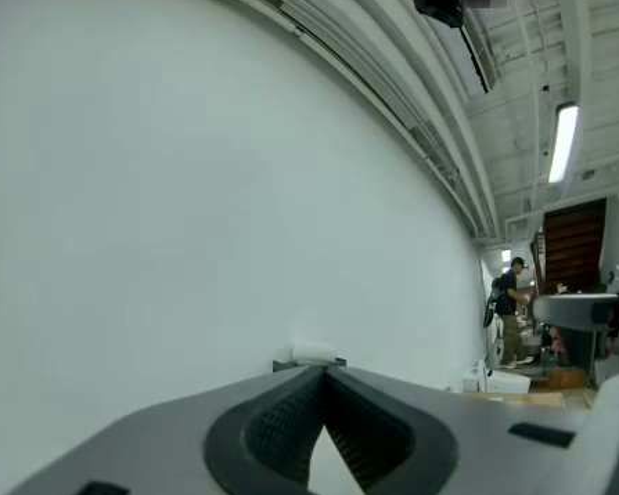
Q: Could you tell me how far apart pixel (279, 327) and the roll at (315, 353) really are? In millimeters, please. No need to be exact. If something is missing from the image, reply "null".
A: They're about 117 mm apart.
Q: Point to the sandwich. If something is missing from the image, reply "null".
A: null
